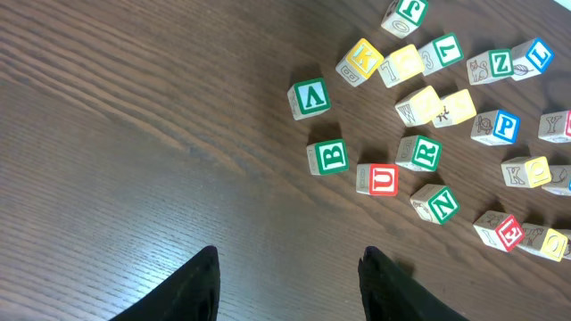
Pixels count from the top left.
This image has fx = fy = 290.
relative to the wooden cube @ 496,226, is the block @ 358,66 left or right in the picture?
left

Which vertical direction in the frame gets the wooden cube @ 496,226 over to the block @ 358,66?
up

